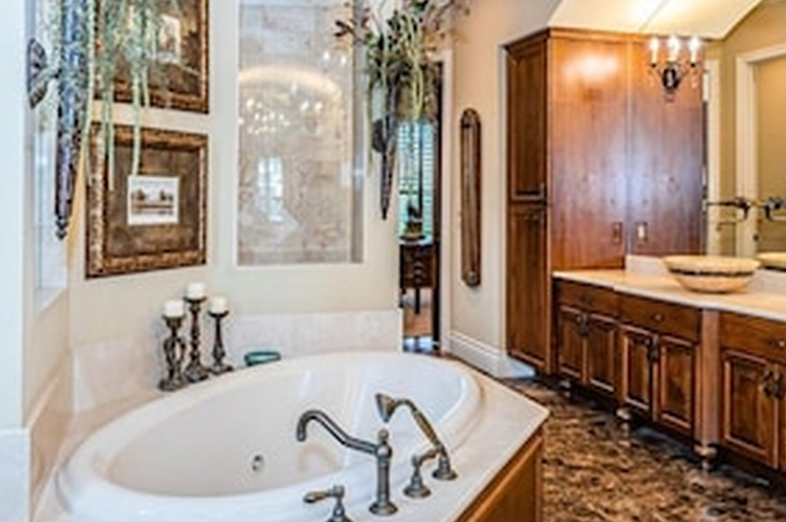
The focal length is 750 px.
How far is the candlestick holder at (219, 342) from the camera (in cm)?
306.4
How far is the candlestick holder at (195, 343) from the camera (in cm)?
300.0
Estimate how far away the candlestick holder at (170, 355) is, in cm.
291.4
